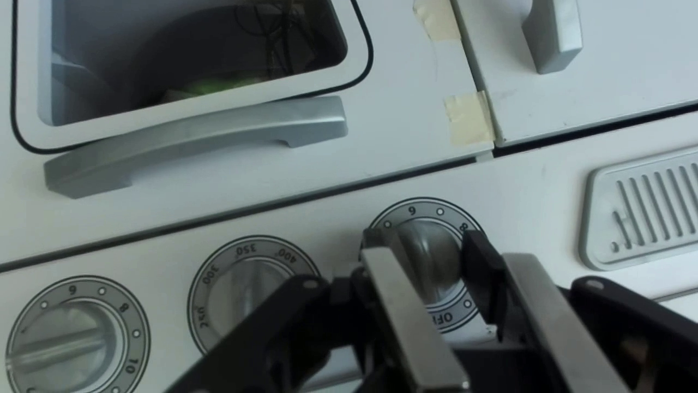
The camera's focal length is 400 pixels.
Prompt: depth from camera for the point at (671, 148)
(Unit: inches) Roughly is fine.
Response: Approximately 7 in

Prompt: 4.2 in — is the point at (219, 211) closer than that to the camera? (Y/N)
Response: N

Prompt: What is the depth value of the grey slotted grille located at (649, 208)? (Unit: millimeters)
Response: Approximately 174 mm

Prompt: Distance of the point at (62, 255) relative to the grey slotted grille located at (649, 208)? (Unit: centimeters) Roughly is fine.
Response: Approximately 25 cm

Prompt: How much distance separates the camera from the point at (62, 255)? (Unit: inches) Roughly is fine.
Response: Approximately 7 in

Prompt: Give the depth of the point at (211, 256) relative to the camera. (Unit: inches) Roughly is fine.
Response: Approximately 7 in

